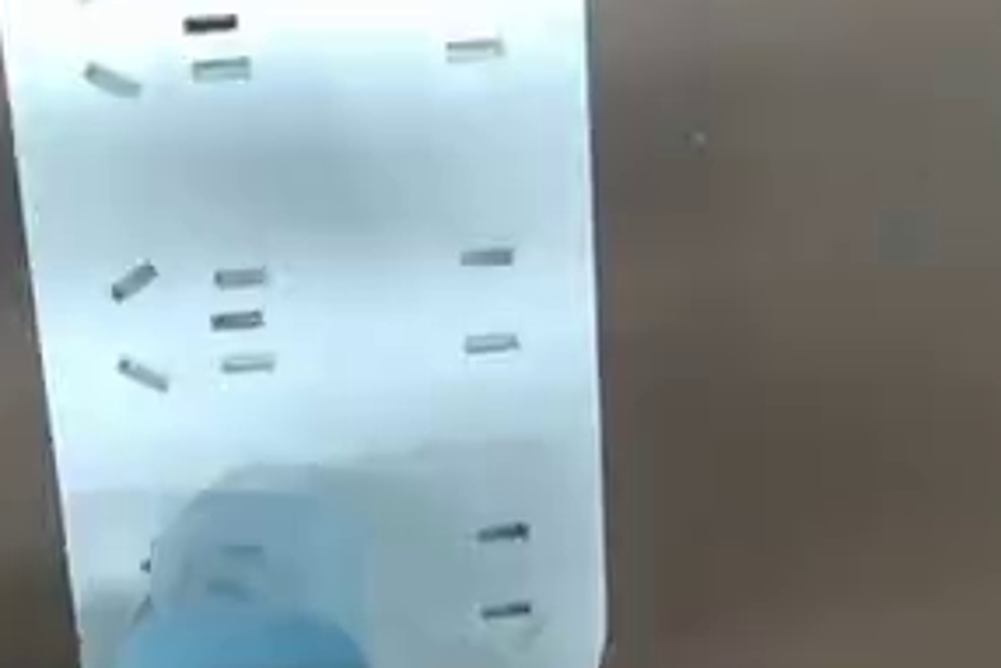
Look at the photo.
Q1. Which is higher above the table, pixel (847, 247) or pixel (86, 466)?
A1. pixel (86, 466)

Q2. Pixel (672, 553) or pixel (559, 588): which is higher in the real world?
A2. pixel (559, 588)

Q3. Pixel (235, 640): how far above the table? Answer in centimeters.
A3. 8.8 centimetres

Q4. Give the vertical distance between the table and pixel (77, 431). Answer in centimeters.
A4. 2.3 centimetres

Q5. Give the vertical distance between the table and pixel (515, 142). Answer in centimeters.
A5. 2.3 centimetres

